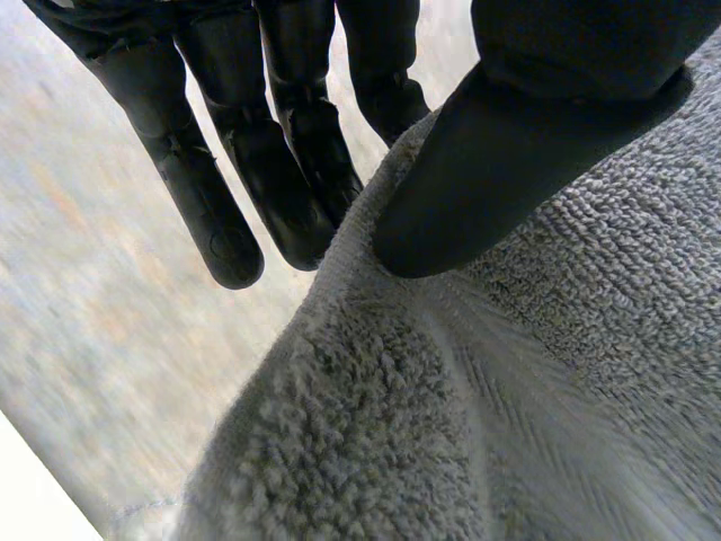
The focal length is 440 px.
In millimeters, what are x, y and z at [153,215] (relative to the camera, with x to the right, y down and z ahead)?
(-308, -87, 653)

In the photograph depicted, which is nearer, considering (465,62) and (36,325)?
(36,325)

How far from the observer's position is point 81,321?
622 millimetres

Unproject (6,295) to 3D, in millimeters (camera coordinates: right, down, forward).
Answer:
(-488, 30, 602)

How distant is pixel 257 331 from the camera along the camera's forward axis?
2.218ft

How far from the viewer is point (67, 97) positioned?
63.5 cm

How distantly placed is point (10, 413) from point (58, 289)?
0.176 metres

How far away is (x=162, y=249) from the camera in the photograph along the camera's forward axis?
653mm

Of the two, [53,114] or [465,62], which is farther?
[465,62]

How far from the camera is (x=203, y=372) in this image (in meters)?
0.654

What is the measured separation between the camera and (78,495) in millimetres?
605

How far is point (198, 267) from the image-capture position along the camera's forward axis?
26.08 inches

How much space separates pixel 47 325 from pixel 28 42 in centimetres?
40.5

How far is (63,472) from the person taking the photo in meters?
0.603

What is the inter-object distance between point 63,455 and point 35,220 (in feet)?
1.084

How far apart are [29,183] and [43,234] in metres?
0.076

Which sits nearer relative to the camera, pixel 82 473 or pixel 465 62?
pixel 82 473

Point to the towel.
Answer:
(507, 393)
